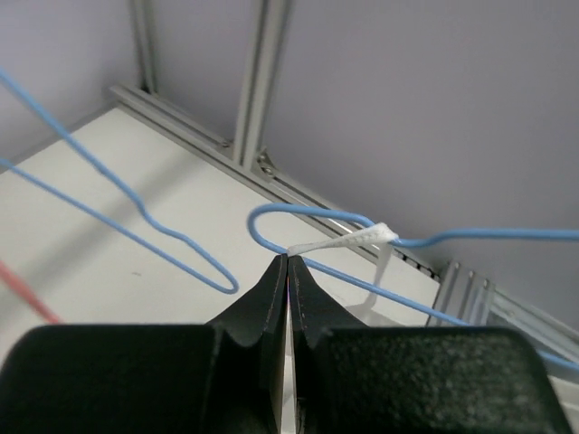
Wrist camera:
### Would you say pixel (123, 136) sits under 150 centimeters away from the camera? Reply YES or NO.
YES

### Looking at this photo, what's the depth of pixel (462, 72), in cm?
43.5 centimeters

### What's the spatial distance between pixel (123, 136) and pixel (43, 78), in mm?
146 millimeters

